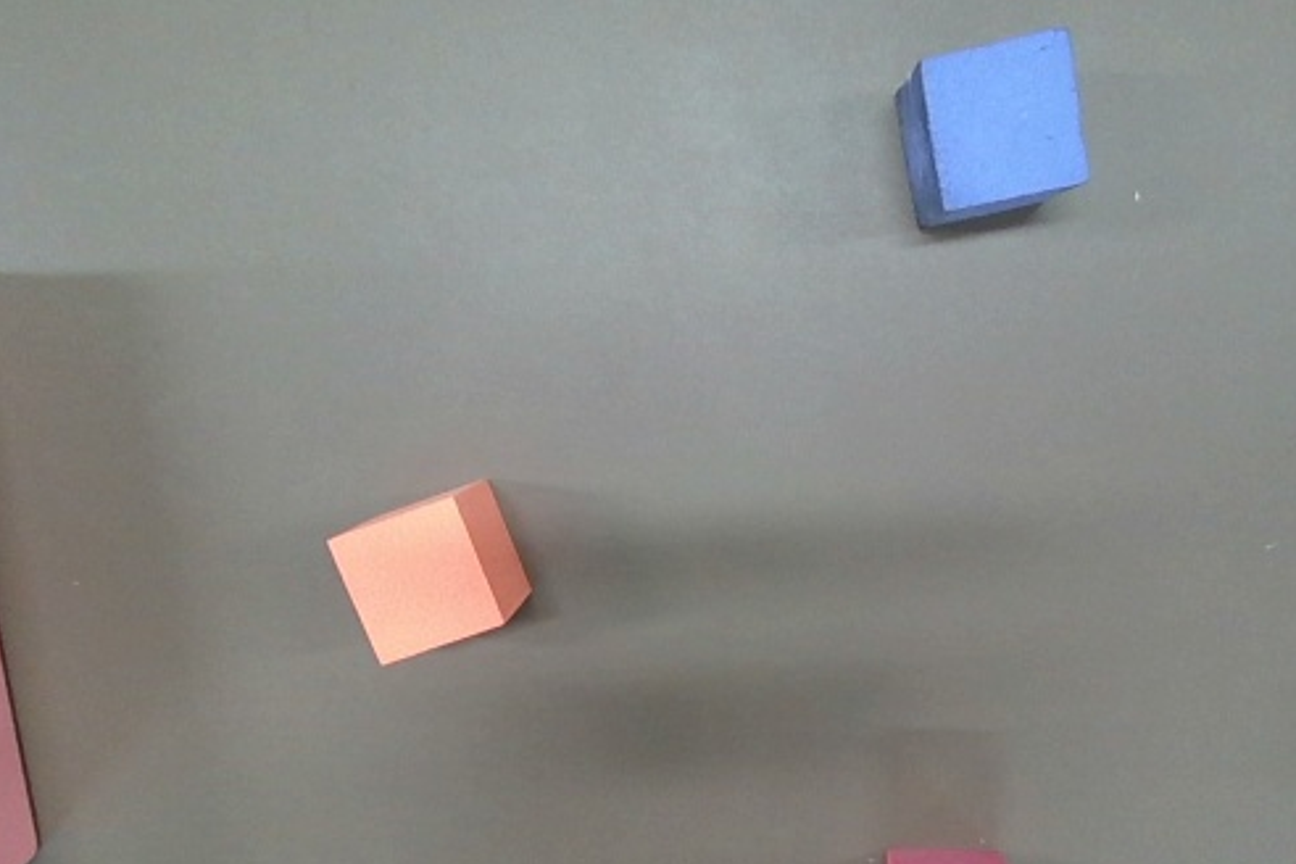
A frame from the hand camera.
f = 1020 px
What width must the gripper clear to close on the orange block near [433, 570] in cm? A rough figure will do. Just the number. 7
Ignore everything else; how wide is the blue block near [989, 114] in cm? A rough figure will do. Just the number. 7
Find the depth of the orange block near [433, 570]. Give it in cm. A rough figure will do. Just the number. 44
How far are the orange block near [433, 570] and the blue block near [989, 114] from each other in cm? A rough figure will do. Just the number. 29
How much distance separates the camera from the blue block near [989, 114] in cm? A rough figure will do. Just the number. 39
